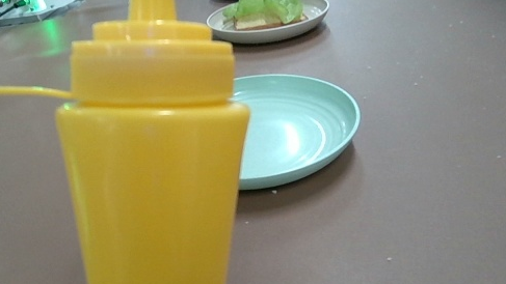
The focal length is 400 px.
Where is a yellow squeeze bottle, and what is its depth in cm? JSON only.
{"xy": [152, 135], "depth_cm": 6.7}
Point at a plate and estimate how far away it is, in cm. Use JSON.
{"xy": [304, 119], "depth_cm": 40.2}
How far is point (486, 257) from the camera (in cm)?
24.8
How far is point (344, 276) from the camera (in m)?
0.256
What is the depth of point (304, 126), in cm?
39.2
